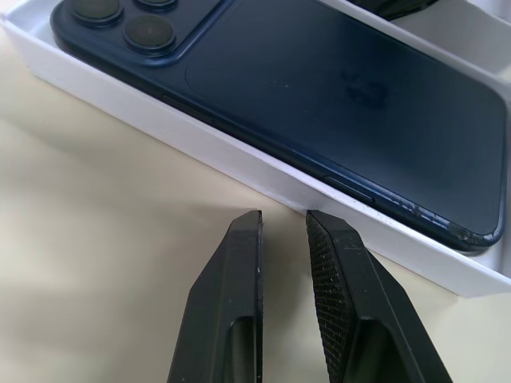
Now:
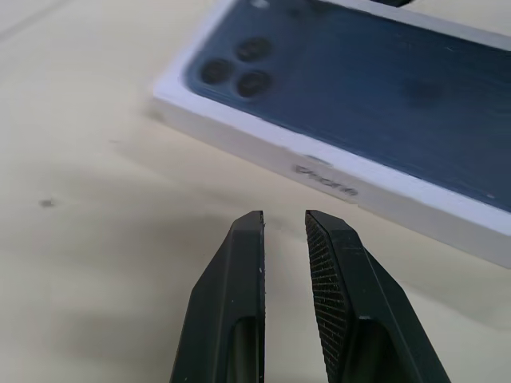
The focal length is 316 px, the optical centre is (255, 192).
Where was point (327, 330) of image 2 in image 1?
on the gripper
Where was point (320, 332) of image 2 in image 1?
on the gripper
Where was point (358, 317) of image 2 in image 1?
on the gripper
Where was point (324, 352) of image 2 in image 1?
on the gripper
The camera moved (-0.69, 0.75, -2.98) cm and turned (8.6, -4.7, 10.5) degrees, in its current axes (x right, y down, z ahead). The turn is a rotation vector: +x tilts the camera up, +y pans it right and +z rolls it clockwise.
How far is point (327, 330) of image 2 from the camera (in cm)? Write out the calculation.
In image 1: it moves with the camera, so can't triangulate
Depth by eye ≈ 7.1 cm
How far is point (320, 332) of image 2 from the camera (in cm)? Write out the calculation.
In image 1: it moves with the camera, so can't triangulate
Depth by eye ≈ 7.8 cm
